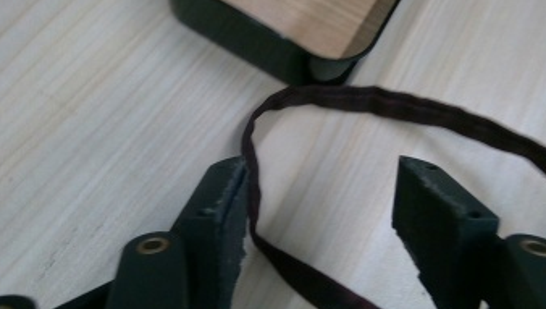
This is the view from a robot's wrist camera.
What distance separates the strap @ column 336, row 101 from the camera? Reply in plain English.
The camera is separated from the strap @ column 336, row 101 by 15.3 cm.
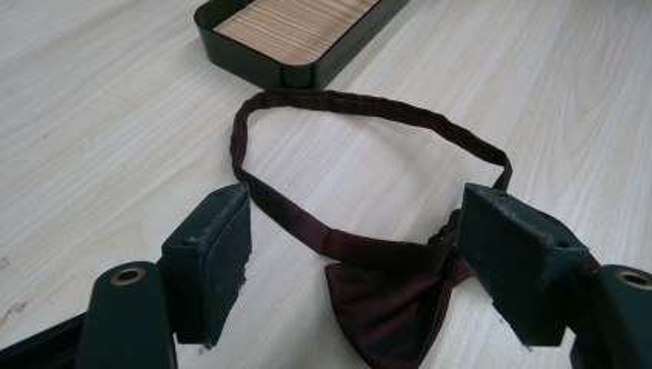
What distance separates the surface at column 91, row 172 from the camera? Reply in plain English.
The camera is separated from the surface at column 91, row 172 by 18.9 cm.
